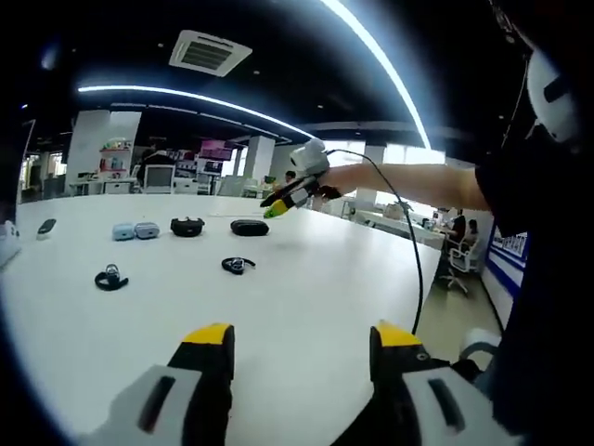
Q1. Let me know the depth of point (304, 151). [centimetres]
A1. 38.2 centimetres

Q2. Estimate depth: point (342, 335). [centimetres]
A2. 16.5 centimetres

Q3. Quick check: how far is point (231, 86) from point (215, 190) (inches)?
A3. 79.1 inches

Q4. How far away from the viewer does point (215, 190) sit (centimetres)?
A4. 325.7 centimetres

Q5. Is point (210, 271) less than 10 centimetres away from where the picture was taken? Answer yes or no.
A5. No

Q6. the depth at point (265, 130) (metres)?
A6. 5.283 metres

